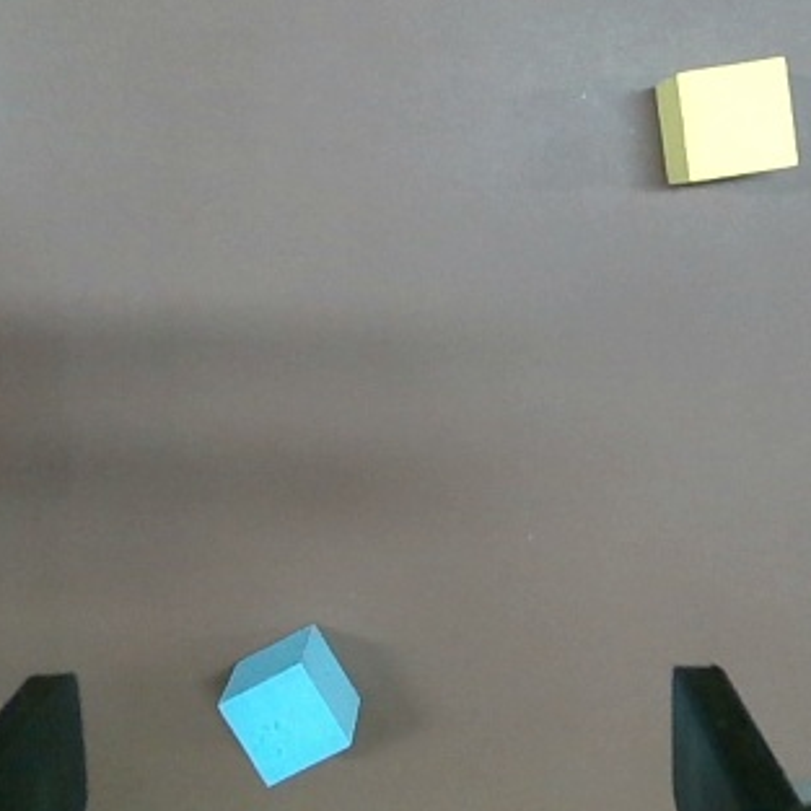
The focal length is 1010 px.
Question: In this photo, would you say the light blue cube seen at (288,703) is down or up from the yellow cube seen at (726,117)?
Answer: down

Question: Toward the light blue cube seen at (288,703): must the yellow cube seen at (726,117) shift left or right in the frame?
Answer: left

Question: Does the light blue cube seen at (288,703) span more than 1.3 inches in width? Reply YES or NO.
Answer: YES

